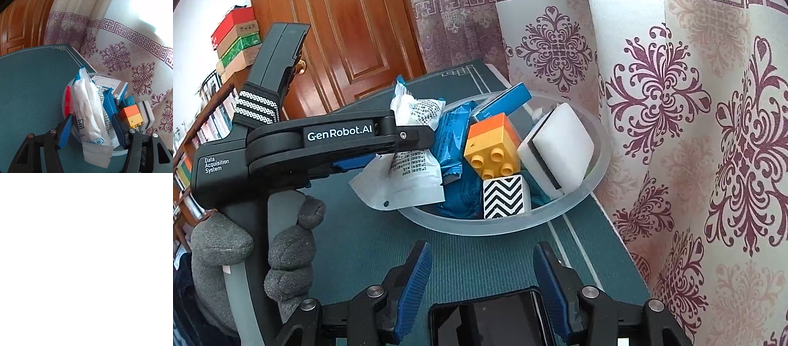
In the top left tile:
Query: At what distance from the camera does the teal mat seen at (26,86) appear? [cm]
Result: 18.4 cm
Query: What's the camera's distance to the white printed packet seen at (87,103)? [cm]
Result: 10.0 cm
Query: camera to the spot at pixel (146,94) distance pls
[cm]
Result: 19.2 cm
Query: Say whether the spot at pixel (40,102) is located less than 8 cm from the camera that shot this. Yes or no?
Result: no
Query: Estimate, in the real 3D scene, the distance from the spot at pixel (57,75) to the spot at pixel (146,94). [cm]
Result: 27.9 cm
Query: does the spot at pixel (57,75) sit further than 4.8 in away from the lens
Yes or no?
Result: yes
